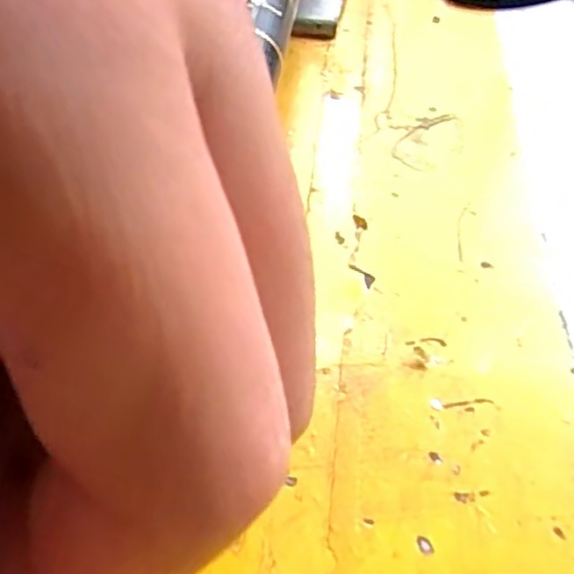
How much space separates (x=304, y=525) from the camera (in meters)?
0.122

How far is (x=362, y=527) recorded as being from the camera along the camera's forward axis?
121 millimetres

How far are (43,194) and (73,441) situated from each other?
21 millimetres

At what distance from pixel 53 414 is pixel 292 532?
0.079 metres

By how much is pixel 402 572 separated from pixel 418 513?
0.037ft

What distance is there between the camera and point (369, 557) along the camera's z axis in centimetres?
11.8

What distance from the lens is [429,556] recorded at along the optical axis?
0.118 meters

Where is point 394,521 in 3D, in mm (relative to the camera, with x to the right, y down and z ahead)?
(19, 42, 122)

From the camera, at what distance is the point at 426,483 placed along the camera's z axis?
0.127 m

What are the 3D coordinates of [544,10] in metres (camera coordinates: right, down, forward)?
(0.106, -0.114, 0.270)

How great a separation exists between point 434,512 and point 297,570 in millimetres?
27

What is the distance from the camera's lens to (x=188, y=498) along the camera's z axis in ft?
0.171

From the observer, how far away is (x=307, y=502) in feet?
0.408

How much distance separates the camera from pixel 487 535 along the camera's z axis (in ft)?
0.395

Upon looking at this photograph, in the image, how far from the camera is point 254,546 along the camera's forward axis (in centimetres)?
11.9

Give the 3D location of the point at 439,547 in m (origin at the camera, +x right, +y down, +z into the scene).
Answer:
(0.027, 0.046, 0.119)
